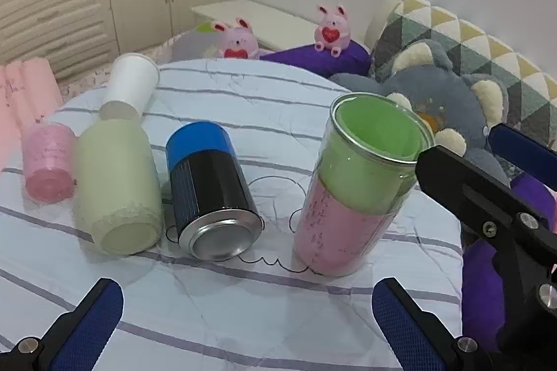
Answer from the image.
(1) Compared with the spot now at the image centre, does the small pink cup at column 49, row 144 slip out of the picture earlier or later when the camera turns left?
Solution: Later
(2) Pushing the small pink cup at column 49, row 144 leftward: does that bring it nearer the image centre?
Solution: No
